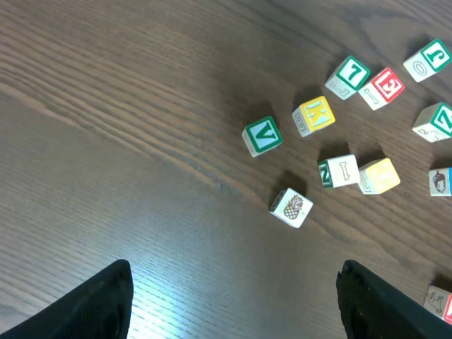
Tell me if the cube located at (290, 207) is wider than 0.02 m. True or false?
true
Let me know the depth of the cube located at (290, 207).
around 304 mm
